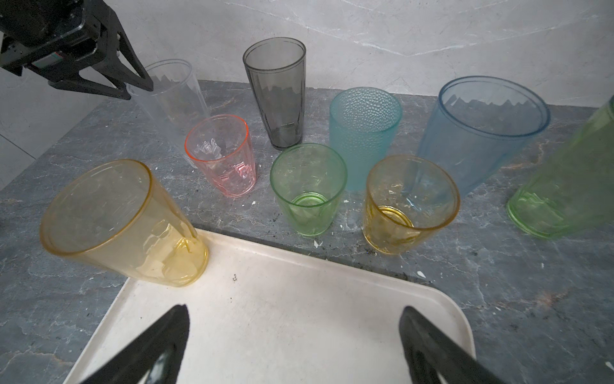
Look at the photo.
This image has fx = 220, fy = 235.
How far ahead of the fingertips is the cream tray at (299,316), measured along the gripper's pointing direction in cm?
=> 9.3
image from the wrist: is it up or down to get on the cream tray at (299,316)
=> down
